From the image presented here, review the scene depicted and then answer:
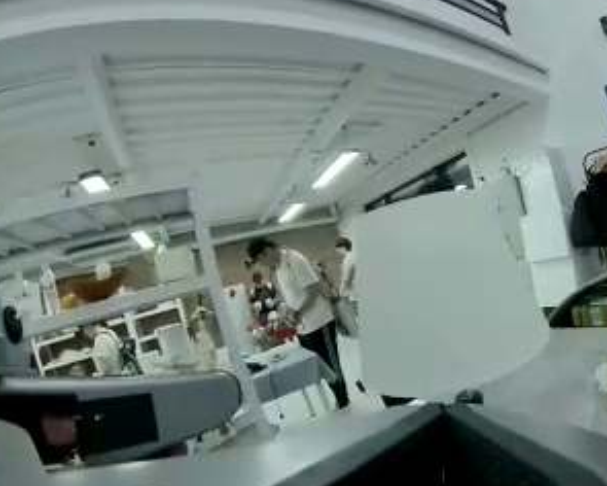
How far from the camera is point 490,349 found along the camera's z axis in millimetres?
214

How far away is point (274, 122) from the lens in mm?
3162

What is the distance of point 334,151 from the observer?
3855 mm

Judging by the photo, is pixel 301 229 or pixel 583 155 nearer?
pixel 583 155

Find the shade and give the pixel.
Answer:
[447, 289]

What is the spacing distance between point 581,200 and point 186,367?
10.352 feet

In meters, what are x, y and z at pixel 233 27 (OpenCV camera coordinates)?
(-0.435, -1.071, 1.529)

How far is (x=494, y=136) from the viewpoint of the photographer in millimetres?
3110

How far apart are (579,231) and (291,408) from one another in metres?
3.167

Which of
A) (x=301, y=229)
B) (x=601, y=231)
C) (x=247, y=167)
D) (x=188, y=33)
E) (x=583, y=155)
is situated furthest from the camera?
(x=301, y=229)

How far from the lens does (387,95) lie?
2.916 metres

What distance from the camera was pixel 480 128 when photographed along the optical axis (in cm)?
329.2

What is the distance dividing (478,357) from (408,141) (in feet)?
14.596

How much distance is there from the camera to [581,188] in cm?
217.5

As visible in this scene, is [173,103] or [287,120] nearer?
[173,103]

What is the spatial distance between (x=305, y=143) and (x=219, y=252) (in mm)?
2823

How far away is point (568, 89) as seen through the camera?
2.139 meters

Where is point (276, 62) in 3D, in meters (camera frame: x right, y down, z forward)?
(-0.275, -1.310, 2.263)
